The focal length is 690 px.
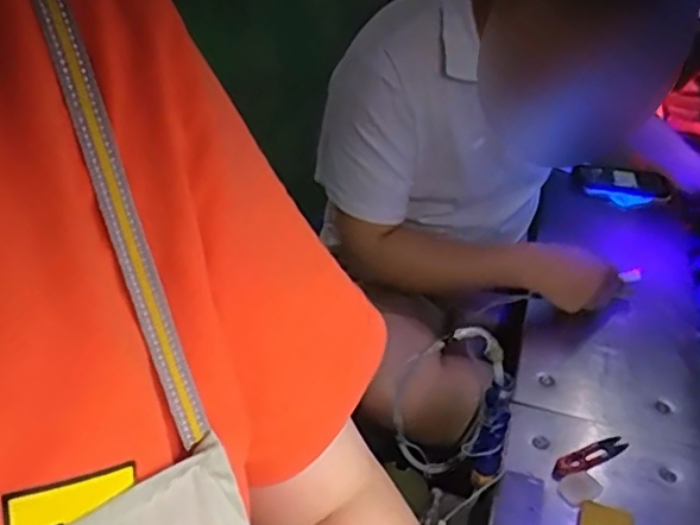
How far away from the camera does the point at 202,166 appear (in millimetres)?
220

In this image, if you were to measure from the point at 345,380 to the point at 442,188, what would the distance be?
750mm

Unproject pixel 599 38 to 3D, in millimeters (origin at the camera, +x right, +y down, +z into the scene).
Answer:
(379, -340, 1051)

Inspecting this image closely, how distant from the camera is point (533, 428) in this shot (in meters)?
0.808

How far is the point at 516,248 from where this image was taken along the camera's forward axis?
1008 mm

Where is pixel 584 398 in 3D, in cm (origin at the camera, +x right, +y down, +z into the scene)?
(28.9, 16.8, 85.7)

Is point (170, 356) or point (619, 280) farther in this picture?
point (619, 280)

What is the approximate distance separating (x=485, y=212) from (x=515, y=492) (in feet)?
1.483

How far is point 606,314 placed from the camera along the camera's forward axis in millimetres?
971

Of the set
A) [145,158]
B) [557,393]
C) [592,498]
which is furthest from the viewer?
[557,393]

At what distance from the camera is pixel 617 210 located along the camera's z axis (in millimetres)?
1277

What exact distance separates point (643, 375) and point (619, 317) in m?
0.127

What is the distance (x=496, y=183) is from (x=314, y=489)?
2.551 ft

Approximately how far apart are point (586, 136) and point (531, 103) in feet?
0.452

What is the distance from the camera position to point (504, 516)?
2.308ft

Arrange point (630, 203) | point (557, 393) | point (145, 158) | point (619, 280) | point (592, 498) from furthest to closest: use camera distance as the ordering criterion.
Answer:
point (630, 203)
point (619, 280)
point (557, 393)
point (592, 498)
point (145, 158)

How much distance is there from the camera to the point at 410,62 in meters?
0.900

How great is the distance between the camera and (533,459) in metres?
0.772

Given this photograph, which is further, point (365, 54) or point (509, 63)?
point (509, 63)

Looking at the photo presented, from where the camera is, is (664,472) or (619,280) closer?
(664,472)

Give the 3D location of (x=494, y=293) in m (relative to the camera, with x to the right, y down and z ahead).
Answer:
(0.217, 0.047, 1.040)

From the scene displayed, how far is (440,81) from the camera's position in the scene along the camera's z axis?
0.921 m

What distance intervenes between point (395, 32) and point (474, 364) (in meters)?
0.457
